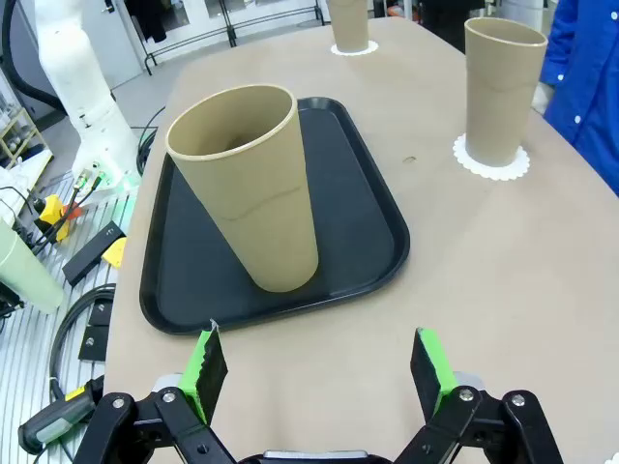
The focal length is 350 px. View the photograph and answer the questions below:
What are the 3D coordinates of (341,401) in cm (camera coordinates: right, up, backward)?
(2.3, -11.9, -24.1)

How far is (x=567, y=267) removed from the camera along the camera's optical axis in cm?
26.9

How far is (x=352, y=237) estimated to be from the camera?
1.087 ft

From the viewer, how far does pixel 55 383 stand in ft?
1.398

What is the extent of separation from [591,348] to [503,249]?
0.412 feet

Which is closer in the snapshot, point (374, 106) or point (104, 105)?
point (374, 106)

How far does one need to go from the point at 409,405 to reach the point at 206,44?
162.07 inches

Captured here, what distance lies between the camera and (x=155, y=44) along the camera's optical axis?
3221 millimetres

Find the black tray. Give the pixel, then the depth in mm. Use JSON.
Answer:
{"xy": [364, 208], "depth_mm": 353}

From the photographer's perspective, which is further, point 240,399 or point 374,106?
point 374,106

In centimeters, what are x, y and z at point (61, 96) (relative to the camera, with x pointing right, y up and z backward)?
(-50.0, 28.8, -53.8)

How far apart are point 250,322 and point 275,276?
0.044 meters

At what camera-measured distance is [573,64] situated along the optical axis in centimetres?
43.2

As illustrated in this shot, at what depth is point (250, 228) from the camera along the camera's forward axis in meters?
0.231

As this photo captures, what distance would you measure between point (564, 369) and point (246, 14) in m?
4.115

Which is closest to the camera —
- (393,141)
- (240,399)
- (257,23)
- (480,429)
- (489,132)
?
(480,429)

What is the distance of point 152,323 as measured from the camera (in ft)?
0.966

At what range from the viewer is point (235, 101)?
0.785ft
